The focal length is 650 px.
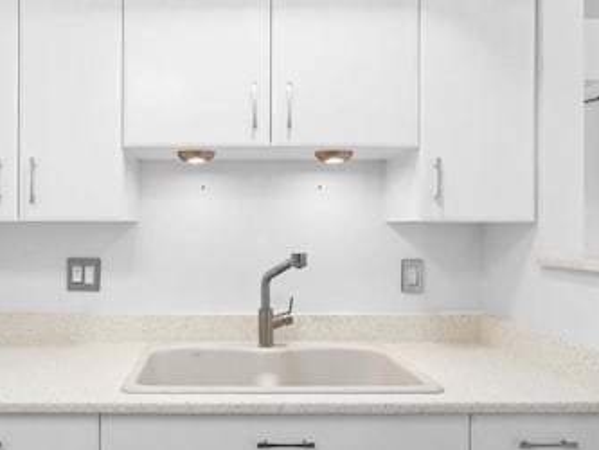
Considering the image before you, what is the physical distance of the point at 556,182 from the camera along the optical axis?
2.05m

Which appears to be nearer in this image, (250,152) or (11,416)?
(11,416)

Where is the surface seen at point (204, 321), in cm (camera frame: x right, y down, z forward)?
(-33, 33, 224)

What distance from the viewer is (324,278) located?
2.33 m

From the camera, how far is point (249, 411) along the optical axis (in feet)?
5.09

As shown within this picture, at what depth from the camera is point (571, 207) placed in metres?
2.05

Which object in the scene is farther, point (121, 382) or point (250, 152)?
point (250, 152)

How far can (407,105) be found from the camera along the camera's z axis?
2009 mm

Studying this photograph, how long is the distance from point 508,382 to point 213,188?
1.11 meters

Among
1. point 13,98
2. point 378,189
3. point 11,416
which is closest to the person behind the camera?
point 11,416

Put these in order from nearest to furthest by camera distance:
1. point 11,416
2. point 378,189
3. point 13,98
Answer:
point 11,416 → point 13,98 → point 378,189

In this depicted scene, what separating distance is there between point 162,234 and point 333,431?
974 millimetres

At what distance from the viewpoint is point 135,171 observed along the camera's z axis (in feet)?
7.04

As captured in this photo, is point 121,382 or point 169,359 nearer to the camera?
point 121,382

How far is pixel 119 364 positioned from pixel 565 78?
158 cm

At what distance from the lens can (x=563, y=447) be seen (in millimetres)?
1664

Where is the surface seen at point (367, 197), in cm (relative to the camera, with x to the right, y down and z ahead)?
(23, -10, 234)

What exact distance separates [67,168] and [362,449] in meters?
1.14

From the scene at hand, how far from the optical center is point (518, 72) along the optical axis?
2062 mm

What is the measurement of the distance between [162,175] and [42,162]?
47cm

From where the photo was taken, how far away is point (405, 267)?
7.72 feet

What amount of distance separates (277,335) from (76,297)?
0.72 m

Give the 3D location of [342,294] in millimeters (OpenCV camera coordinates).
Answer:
(145, 244, 2337)
